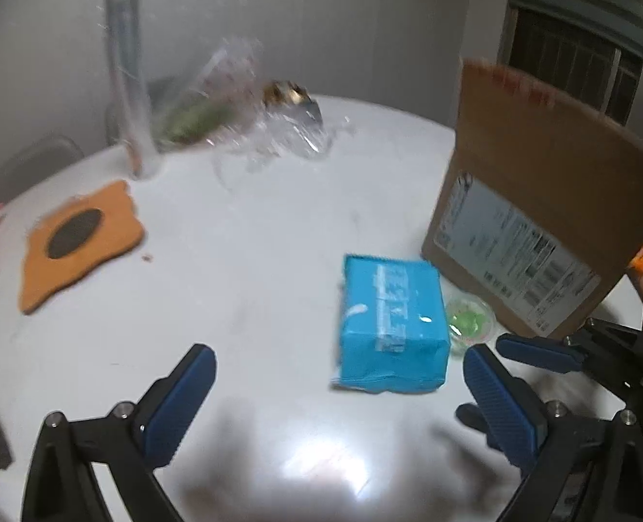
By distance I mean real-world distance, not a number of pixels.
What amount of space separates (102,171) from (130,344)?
39.2cm

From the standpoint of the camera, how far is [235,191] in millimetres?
343

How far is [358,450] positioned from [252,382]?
0.266 ft

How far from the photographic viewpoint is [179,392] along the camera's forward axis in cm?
8.0

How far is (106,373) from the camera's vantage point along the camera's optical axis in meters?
0.170

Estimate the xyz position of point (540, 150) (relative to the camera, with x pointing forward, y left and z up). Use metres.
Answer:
(0.131, -0.129, 0.066)

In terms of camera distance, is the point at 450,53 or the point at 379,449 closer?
the point at 379,449

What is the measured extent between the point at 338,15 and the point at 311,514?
142.4cm

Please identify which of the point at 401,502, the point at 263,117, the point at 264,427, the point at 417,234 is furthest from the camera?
the point at 263,117

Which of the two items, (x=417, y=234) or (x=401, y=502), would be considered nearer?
(x=401, y=502)

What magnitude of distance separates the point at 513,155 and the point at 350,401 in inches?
7.44

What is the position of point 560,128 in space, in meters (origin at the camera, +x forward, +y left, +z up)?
(0.112, -0.132, 0.074)

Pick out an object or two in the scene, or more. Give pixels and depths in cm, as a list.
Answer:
- cardboard box (549,204): 14.3 cm
- white table (245,248): 27.2 cm
- tall shiny tube (131,83): 28.2 cm
- blue snack packet (392,323): 16.7 cm

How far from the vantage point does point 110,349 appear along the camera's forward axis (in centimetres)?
18.6

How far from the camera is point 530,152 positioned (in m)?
0.138

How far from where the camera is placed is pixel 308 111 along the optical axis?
45.5 cm

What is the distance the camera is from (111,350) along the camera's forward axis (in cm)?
18.5

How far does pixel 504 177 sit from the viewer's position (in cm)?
16.4
